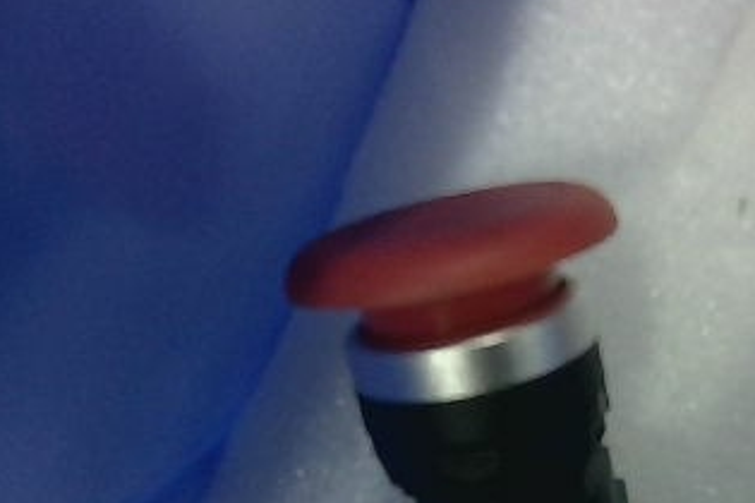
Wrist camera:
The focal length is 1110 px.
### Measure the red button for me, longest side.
3.6 centimetres.

